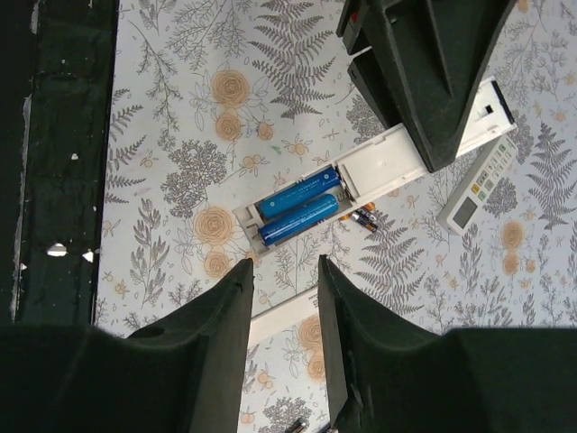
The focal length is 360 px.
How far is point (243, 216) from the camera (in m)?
0.181
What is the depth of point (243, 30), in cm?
37.7
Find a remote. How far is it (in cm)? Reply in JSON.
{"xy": [470, 196], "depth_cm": 44.7}
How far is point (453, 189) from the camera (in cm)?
46.2
